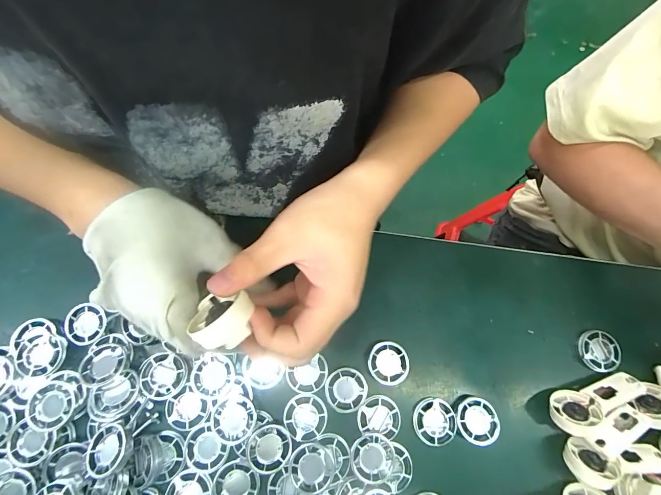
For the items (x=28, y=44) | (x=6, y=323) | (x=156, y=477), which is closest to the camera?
(x=28, y=44)

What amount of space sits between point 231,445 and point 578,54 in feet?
6.82

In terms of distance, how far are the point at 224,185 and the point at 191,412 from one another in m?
0.21

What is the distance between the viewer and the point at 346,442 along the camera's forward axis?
11.48 inches

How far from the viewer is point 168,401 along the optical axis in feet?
0.95

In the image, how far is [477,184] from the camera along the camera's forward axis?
1.30 metres

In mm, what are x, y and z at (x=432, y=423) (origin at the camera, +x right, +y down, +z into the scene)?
(94, 162, 301)

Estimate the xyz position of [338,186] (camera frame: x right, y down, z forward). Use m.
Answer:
(0.006, -0.041, 0.219)

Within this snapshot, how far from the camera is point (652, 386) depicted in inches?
12.19

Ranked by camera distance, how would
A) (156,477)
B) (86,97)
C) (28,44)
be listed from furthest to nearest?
(156,477), (86,97), (28,44)

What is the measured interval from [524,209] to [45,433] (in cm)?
67.3

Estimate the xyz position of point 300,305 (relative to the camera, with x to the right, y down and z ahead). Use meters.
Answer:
(-0.022, 0.043, 0.243)

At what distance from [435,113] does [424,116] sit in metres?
0.01

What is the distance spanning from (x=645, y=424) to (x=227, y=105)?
17.26 inches

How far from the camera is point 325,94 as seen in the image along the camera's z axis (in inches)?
8.59

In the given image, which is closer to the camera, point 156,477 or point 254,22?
point 254,22

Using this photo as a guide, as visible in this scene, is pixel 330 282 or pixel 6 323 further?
pixel 6 323

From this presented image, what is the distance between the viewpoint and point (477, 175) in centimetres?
130.6

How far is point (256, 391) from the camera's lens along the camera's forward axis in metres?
0.30

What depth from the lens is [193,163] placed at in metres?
0.26

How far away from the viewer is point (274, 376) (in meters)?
0.30
